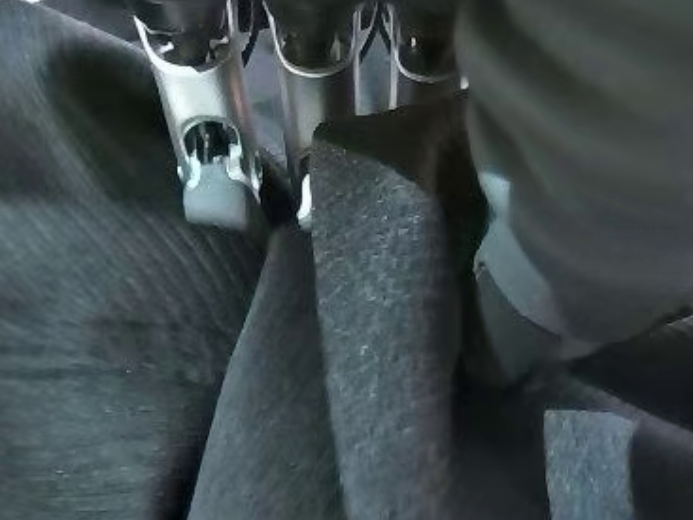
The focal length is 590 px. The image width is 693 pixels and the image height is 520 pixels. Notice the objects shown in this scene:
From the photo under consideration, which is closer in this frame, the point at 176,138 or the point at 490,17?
the point at 490,17

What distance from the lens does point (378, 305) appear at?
0.231 ft

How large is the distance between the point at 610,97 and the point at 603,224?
0.016 meters

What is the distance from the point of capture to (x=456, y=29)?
2.78 inches

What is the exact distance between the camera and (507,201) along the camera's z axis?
0.073 meters

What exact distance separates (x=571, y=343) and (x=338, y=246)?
0.106 ft

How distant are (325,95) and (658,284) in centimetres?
6.1

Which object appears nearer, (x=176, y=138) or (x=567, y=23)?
(x=567, y=23)

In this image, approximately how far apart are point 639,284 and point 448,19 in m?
0.049

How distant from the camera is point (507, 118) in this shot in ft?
0.217

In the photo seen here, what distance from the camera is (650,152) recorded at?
2.41 inches

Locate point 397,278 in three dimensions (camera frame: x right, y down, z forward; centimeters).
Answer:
(0.6, 0.2, 7.2)

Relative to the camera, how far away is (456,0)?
77mm

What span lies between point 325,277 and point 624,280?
0.037m

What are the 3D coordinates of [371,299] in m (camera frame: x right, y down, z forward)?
(0.003, 0.005, 0.071)

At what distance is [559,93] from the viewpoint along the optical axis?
6.1 centimetres

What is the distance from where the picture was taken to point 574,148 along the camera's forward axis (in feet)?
0.208

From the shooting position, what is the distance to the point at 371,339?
0.069m

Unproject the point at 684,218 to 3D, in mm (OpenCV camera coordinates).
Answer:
(37, -4, 65)

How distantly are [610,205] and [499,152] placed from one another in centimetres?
1.4
